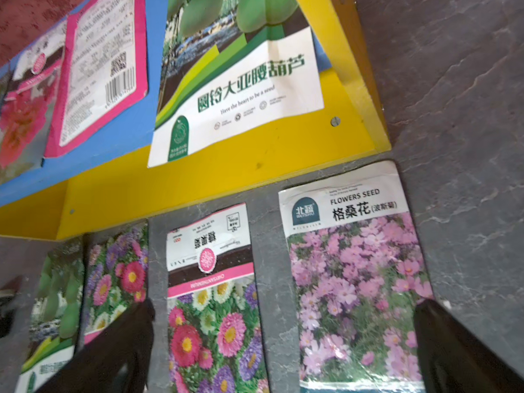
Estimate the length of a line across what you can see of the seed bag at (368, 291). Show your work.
Real span ~ 10.3 cm
Edge pixels: (297, 300), (430, 285)
Span in pixels = sqrt((430 - 297)**2 + (300 - 285)**2) = 134 px
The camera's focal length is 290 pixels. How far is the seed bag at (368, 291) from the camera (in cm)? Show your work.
Distance from the camera = focal length * real span / span in pixels = 290 * 10.3 / 134 = 22.3 cm
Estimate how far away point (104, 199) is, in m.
0.42
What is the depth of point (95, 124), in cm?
22.4
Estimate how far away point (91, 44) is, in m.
0.26
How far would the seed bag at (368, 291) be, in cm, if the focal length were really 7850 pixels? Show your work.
Distance from the camera = focal length * real span / span in pixels = 7850 * 10.3 / 134 = 603.4 cm
